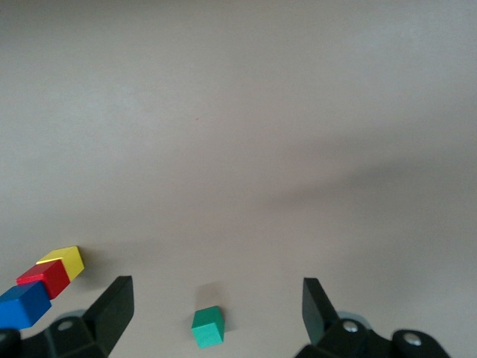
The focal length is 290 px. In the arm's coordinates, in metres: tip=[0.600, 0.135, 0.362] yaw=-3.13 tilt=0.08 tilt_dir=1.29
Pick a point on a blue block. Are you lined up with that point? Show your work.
Blue block: at (25, 302)
Where the gripper would land: (236, 175)
Offset right in the picture ~ -0.306 m
Offset up in the picture ~ -0.159 m
Picture right, in the arm's axes = (cos(yaw), sin(yaw)) = (cos(-3.13), sin(-3.13)) = (-1.000, -0.012)
Picture up, in the arm's axes = (-sin(yaw), cos(yaw)) = (0.012, -1.000)
Move = offset right * picture right + offset up * picture up = -0.306 * (-1.000, -0.012) + (-0.159) * (0.012, -1.000) = (0.304, 0.163) m
Target = tip + move = (0.600, 0.135) + (0.304, 0.163) = (0.904, 0.298) m
Distance to move = sqrt(0.304**2 + 0.163**2) = 0.345 m
Lined up (within 0.02 m)? 0.345 >= 0.02, so no
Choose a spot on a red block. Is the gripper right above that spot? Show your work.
Red block: at (50, 272)
Where the gripper would land: (236, 175)
Offset right in the picture ~ -0.308 m
Offset up in the picture ~ -0.144 m
Picture right, in the arm's axes = (cos(yaw), sin(yaw)) = (cos(-3.13), sin(-3.13)) = (-1.000, -0.012)
Picture up, in the arm's axes = (-sin(yaw), cos(yaw)) = (0.012, -1.000)
Move = offset right * picture right + offset up * picture up = -0.308 * (-1.000, -0.012) + (-0.144) * (0.012, -1.000) = (0.306, 0.148) m
Target = tip + move = (0.600, 0.135) + (0.306, 0.148) = (0.906, 0.283) m
Distance to move = sqrt(0.306**2 + 0.148**2) = 0.340 m
Lined up (within 0.02 m)? 0.340 >= 0.02, so no
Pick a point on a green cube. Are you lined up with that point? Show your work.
Green cube: at (207, 324)
Where the gripper would land: (236, 175)
Offset right in the picture ~ -0.058 m
Offset up in the picture ~ -0.276 m
Picture right, in the arm's axes = (cos(yaw), sin(yaw)) = (cos(-3.13), sin(-3.13)) = (-1.000, -0.012)
Picture up, in the arm's axes = (-sin(yaw), cos(yaw)) = (0.012, -1.000)
Move = offset right * picture right + offset up * picture up = -0.058 * (-1.000, -0.012) + (-0.276) * (0.012, -1.000) = (0.055, 0.277) m
Target = tip + move = (0.600, 0.135) + (0.055, 0.277) = (0.655, 0.412) m
Distance to move = sqrt(0.055**2 + 0.277**2) = 0.282 m
Lined up (within 0.02 m)? 0.282 >= 0.02, so no
